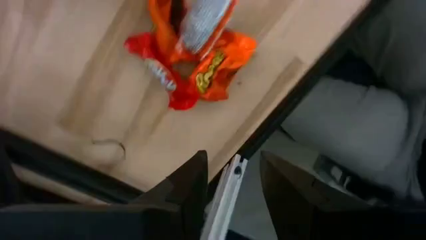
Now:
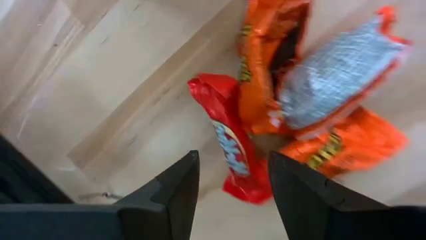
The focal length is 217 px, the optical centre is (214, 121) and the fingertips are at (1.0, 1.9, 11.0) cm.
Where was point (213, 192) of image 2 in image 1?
[167, 113]
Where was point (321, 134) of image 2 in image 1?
[210, 51]
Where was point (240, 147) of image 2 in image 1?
[166, 69]
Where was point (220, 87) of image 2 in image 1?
[143, 38]
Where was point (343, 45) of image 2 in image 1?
out of view
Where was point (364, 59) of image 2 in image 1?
[217, 2]
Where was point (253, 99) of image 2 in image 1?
[164, 39]
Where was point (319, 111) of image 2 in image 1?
[204, 38]
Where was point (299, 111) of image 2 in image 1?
[193, 41]
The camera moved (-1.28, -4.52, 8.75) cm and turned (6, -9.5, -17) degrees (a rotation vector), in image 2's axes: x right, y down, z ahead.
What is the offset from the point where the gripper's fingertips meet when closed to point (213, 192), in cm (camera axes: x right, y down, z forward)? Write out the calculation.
Match in image 1: (167, 113)
Lens distortion: small
Corrected for the turn = (167, 113) rotated by (-6, 9.5, 17) degrees = (204, 128)
Disparity in y = 128 - 192 = -64 px
Pixels from centre = 128 - 121 = 7 px
Depth = (focal length × move down - pixels from centre × move ahead) / disparity = (217 × (-4.52) - 7 × 8.75) / (-64) = (-980.84 - 61.25) / (-64) = -1042.09 / (-64) = 16.3 cm
Right of the camera = (x - centre x) × depth / focal length = (213 - 214) × 16.3 / 217 = -0.1 cm
Down from the camera = (y - centre y) × depth / focal length = (192 - 121) × 16.3 / 217 = 5.3 cm
Offset = (right, down, depth) - fingertips = (-0.1, 5.3, 16.3) - (1.0, 1.9, 11.0) = (-1.1, 3.4, 5.3) cm
If I closed now, would that point be between the fingertips? no
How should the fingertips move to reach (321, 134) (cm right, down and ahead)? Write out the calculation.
Match in image 1: (210, 51)
Lens distortion: small
Corrected for the turn = (210, 51) rotated by (-6, 9.5, 17) degrees = (263, 81)
Disparity in x = 263 - 321 = -58 px
Pixels from centre = 263 - 214 = 49 px
Depth = (focal length × move right - pixels from centre × move ahead) / disparity = (217 × (-1.28) - 49 × 8.75) / (-58) = (-277.76 - 428.75) / (-58) = -706.51 / (-58) = 12.2 cm
Right of the camera = (x - centre x) × depth / focal length = (321 - 214) × 12.2 / 217 = 6.0 cm
Down from the camera = (y - centre y) × depth / focal length = (134 - 121) × 12.2 / 217 = 0.7 cm
Offset = (right, down, depth) - fingertips = (6.0, 0.7, 12.2) - (1.0, 1.9, 11.0) = (5.0, -1.2, 1.2) cm
If I closed now, would that point be between the fingertips? no
